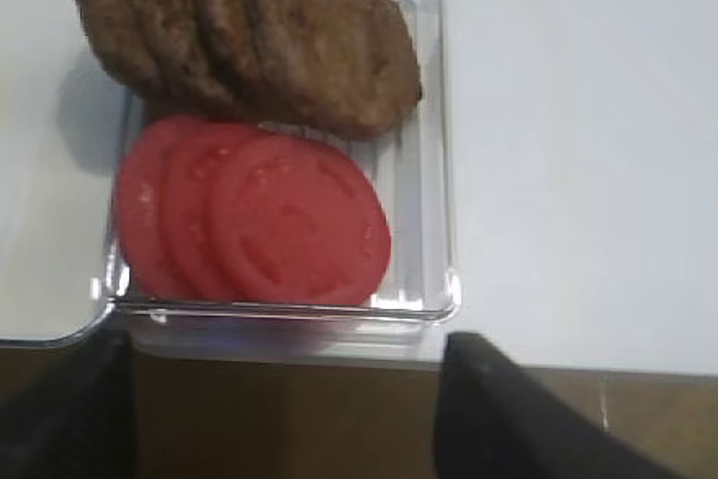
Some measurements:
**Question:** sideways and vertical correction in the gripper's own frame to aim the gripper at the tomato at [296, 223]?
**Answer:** right: 0.5 centimetres, down: 4.9 centimetres

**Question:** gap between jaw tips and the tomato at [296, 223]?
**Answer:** about 20.1 centimetres

